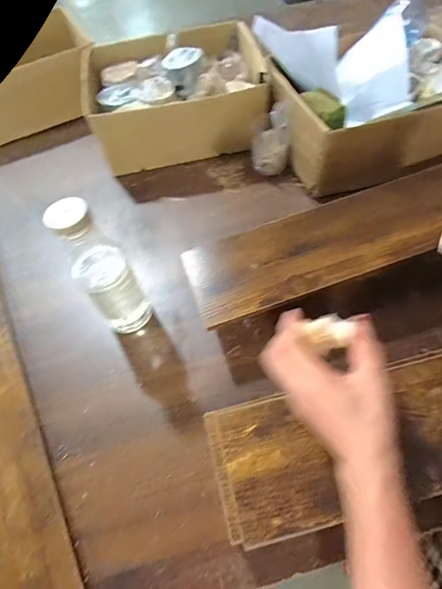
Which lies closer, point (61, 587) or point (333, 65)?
point (61, 587)

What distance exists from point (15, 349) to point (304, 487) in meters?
0.407

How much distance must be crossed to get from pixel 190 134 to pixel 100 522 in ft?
1.930

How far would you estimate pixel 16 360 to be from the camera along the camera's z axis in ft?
1.534

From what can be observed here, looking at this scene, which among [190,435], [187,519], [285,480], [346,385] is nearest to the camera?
[346,385]

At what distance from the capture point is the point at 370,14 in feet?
3.307

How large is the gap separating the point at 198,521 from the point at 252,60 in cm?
74.5

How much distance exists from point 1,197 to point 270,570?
72.9cm

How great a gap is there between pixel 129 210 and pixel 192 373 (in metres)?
0.317

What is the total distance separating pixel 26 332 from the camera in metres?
0.491

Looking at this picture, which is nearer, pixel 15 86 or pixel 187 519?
pixel 187 519

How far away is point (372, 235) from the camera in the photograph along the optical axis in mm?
452

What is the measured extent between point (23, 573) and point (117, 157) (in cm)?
60.2

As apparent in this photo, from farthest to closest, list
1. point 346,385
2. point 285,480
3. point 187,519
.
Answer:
point 187,519 > point 285,480 > point 346,385

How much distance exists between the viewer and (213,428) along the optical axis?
36.7 centimetres

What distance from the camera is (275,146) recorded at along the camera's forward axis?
0.599 m

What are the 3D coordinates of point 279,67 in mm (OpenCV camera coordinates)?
(101, -391, 593)

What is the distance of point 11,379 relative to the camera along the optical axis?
17.81 inches

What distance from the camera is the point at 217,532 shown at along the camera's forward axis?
36.4 centimetres

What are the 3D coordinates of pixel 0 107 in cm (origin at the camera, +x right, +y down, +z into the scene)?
(-45.9, -39.0, 71.7)

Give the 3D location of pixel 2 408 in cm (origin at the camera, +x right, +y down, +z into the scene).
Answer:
(-27.4, 14.3, 43.2)

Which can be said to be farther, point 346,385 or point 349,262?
point 349,262

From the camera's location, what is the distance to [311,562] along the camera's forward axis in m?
0.342
